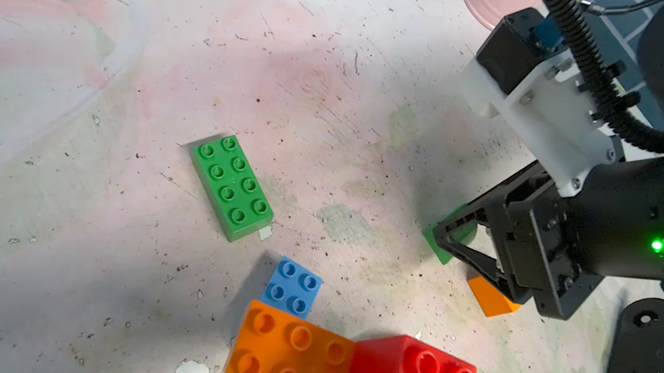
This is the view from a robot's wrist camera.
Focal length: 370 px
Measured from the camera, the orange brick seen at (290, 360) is 148 mm away.
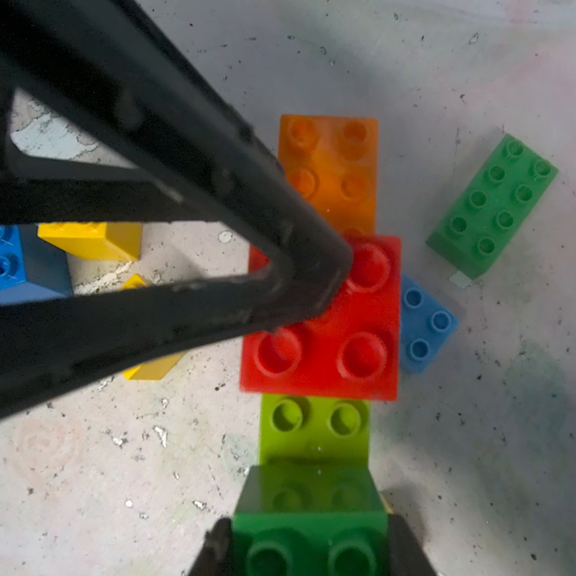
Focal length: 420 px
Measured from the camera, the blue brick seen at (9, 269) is 192 mm away.
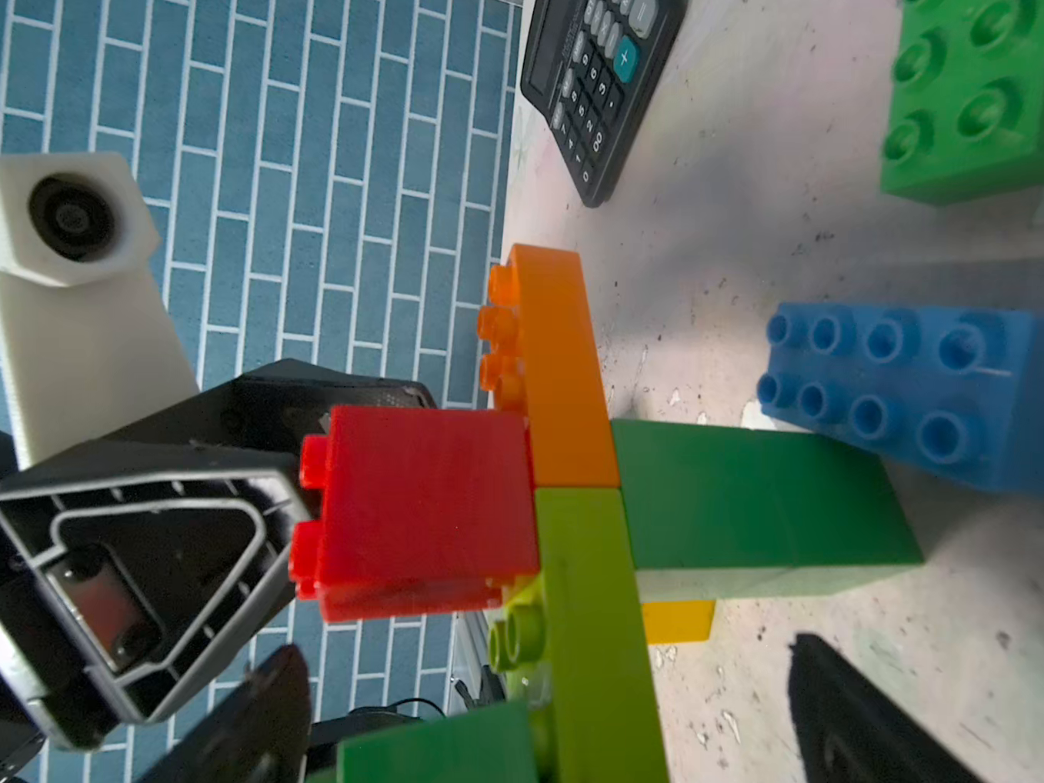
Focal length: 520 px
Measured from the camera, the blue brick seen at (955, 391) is 103 mm away.
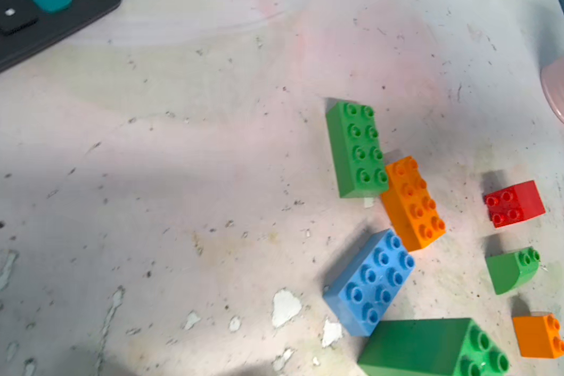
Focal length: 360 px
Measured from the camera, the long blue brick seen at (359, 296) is 218 mm away.
